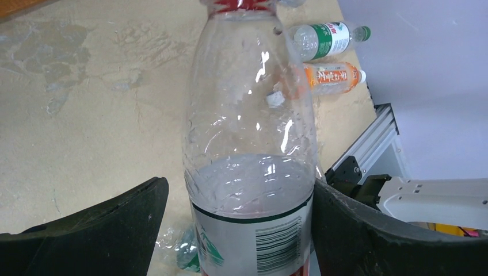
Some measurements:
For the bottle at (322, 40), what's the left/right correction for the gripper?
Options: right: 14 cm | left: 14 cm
right: 14 cm

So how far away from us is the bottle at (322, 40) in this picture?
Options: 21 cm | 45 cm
45 cm

